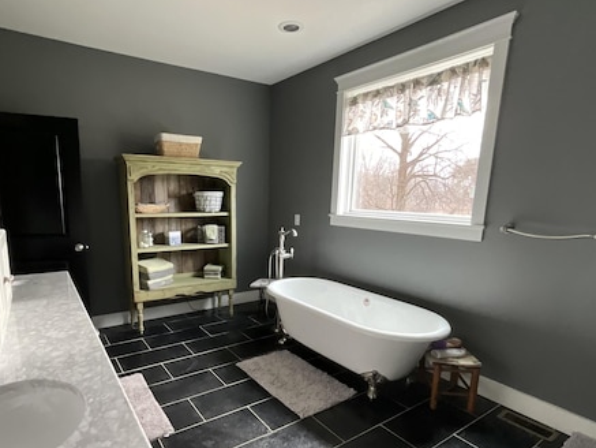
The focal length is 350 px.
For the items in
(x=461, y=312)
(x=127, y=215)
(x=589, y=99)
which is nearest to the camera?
(x=589, y=99)

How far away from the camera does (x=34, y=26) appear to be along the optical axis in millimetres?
2768

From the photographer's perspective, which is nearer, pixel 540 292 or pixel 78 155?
pixel 540 292

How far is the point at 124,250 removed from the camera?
3393mm

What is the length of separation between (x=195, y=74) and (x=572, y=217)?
3.43 m

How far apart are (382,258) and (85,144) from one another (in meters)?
2.90

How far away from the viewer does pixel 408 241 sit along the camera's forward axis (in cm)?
295

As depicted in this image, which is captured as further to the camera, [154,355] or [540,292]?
[154,355]

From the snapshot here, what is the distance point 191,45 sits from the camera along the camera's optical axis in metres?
3.21

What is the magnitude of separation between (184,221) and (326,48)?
219 cm

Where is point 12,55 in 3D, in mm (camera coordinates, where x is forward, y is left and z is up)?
(2836, 2347, 1365)

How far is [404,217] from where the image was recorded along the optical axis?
306 centimetres

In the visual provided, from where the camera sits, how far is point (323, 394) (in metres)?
2.35

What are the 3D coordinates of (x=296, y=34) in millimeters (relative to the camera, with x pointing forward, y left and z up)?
(3062, 41, 1495)

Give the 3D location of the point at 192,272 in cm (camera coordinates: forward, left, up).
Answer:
(397, 124, -58)

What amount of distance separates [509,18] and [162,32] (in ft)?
7.92

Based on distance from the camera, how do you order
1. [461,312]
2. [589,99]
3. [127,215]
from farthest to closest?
[127,215], [461,312], [589,99]

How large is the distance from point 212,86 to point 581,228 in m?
3.42

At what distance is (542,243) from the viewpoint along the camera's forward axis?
226 centimetres

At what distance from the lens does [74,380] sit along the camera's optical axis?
968mm

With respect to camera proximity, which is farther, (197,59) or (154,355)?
(197,59)

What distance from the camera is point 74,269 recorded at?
2.89 m

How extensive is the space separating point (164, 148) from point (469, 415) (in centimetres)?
323
